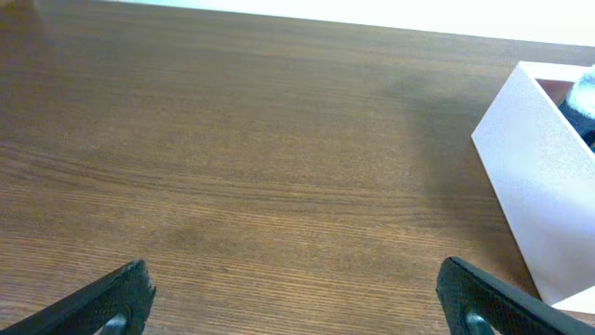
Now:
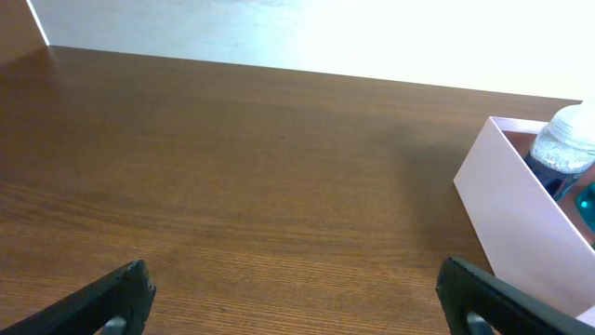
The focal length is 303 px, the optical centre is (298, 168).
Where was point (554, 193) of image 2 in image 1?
[590, 146]
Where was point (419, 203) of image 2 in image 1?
[434, 159]
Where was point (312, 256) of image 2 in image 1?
[319, 215]
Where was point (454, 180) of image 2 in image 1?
[472, 134]
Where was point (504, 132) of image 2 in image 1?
[538, 81]
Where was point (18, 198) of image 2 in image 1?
[8, 157]
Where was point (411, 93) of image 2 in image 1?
[427, 41]
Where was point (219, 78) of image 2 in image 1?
[218, 27]
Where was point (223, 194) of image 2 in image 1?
[224, 151]
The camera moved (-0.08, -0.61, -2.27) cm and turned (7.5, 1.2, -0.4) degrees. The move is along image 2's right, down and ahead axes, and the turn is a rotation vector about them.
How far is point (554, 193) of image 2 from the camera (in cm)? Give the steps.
In image 1: (590, 146)
Lens distortion: small
Corrected for the turn = (590, 146) rotated by (-7.5, -1.2, 0.4) degrees = (578, 188)
Parallax in x = 578 - 554 = 24 px
Pixels from centre = 578 - 298 = 280 px
Depth = (focal length · move right - pixels from centre · move ahead) / parallax = (303 · (-0.08) - 280 · (-2.27)) / 24 = (-24.24 - (-635.6)) / 24 = 611.36 / 24 = 25.5 cm
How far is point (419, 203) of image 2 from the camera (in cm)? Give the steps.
In image 1: (434, 159)
Lens distortion: small
Corrected for the turn = (434, 159) rotated by (-7.5, -1.2, 0.4) degrees = (427, 200)
Parallax in x = 427 - 419 = 8 px, too small to triangulate
Estimated depth ≈ 34.4 cm
